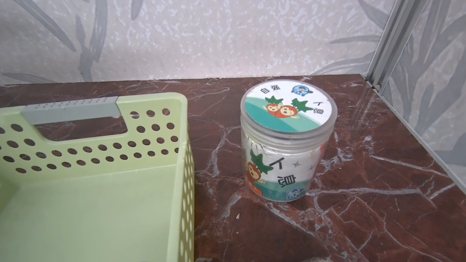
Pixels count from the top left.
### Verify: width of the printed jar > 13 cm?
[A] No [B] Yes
[A] No

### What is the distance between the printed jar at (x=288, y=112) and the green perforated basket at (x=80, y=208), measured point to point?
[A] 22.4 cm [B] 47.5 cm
[A] 22.4 cm

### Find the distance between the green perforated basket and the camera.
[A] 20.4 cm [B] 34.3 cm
[A] 20.4 cm

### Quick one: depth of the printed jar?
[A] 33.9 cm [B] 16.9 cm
[B] 16.9 cm

